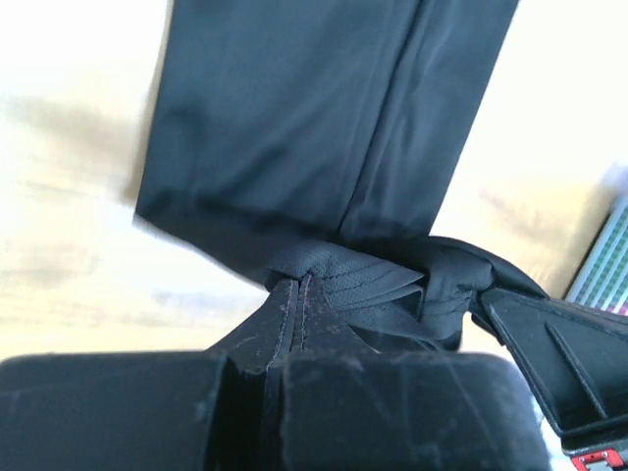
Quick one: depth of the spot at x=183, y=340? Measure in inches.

Its depth is about 9.7 in.

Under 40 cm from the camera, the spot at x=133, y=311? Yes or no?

yes

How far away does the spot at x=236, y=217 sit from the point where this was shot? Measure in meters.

Roughly 0.231 m from the viewpoint.

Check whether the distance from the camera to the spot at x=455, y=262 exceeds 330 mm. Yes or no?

no

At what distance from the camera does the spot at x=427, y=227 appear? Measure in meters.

The spot at x=427, y=227 sits about 0.323 m away.

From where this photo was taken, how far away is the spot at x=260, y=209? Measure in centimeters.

23.7 cm or so.

